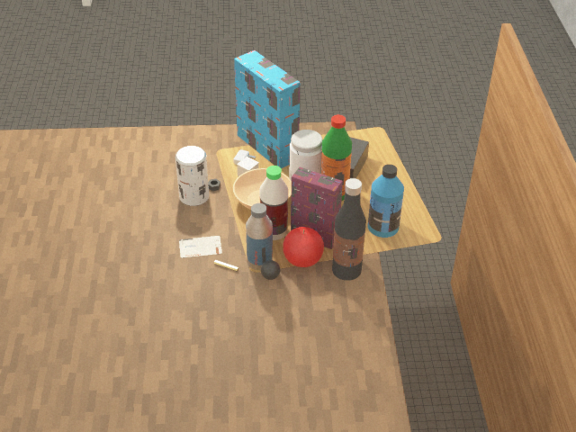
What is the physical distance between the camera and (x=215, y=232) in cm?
183.9

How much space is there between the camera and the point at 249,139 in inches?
80.54

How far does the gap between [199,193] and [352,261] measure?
388mm

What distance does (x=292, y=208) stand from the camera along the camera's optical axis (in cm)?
178.1

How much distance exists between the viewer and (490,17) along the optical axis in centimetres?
371.6

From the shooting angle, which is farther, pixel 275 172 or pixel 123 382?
pixel 275 172

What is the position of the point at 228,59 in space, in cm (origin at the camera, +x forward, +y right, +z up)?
(345.5, -23.9, 62.4)

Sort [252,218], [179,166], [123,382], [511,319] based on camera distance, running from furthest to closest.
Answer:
[511,319] > [179,166] > [252,218] > [123,382]

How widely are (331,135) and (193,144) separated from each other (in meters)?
0.403

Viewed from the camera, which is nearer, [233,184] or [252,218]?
[252,218]

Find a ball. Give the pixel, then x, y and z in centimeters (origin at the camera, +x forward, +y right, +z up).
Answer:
(270, 270), at (171.2, -3.5, -10.8)

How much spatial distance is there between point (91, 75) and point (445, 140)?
138.9cm

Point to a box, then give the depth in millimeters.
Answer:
[315,202], 1739 millimeters

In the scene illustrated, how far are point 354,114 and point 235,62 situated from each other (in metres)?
1.298

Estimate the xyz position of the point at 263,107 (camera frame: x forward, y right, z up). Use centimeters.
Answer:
(193.0, -5.5, 24.2)

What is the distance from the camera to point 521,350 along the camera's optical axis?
1906 millimetres

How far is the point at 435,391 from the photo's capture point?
2283 mm

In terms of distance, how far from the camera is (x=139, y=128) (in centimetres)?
210.6

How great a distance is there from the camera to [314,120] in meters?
3.163
